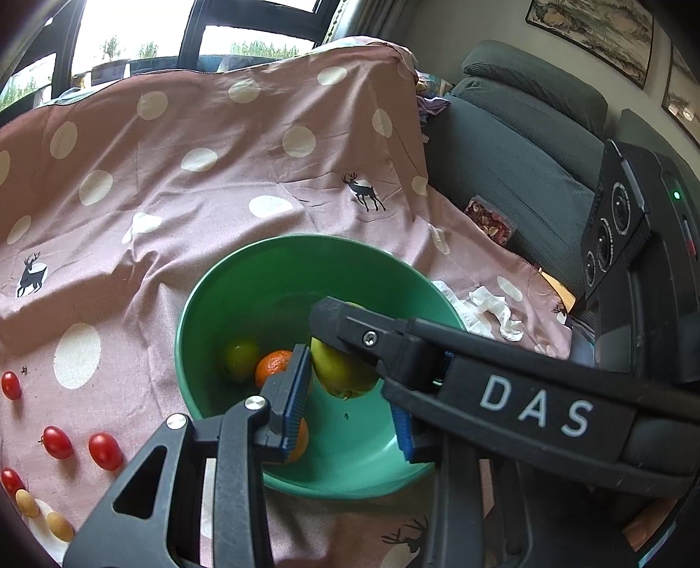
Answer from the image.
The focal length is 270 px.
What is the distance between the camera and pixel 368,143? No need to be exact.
Its depth is about 49 centimetres.
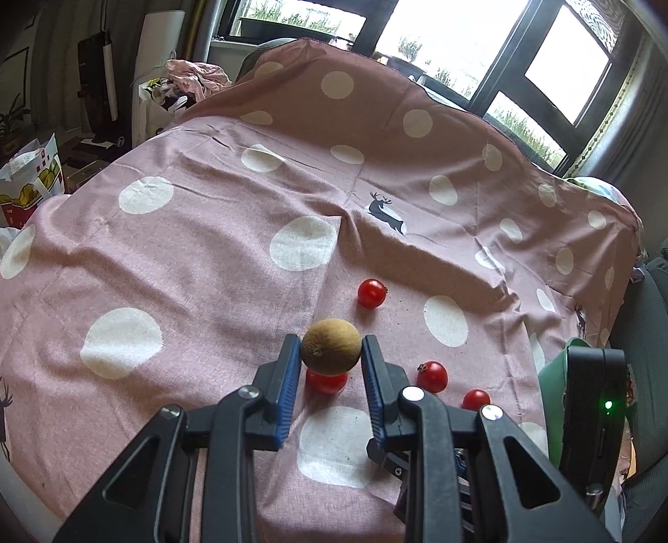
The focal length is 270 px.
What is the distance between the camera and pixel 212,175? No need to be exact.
Its depth is about 28 centimetres.
